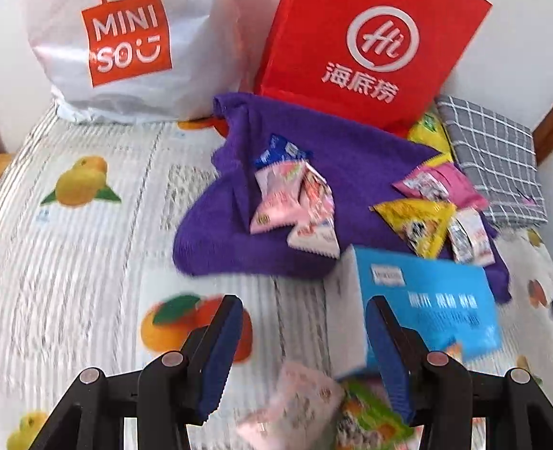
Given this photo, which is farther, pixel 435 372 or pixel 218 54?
pixel 218 54

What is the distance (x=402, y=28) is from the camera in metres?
0.25

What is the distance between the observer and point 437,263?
21.4cm

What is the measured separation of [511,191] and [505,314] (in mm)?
268

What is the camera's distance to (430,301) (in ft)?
0.62

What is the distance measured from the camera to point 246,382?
18.3 centimetres

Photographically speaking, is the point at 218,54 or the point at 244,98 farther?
the point at 244,98

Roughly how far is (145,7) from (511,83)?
638 millimetres

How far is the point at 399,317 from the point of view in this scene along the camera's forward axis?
17.6cm

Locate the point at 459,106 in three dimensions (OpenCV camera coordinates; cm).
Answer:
(31.2, -20.8, 40.6)

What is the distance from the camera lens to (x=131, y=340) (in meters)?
0.18

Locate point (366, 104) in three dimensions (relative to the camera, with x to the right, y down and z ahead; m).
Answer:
(0.111, -0.152, 0.337)

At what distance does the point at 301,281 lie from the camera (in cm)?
24.1

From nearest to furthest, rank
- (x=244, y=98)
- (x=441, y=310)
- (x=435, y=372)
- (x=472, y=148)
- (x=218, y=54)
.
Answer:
1. (x=435, y=372)
2. (x=441, y=310)
3. (x=218, y=54)
4. (x=244, y=98)
5. (x=472, y=148)

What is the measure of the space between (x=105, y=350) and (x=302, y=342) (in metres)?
0.15

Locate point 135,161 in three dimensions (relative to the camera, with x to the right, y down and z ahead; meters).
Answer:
(-0.142, -0.063, 0.267)

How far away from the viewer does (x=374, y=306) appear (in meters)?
0.10

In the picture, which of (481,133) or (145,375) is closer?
(145,375)

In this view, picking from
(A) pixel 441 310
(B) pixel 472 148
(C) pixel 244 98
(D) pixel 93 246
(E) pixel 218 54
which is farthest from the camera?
(B) pixel 472 148

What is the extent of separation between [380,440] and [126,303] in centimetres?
19.4

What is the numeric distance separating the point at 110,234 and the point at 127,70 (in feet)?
0.52

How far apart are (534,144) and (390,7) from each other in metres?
0.60

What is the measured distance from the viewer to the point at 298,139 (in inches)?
13.47
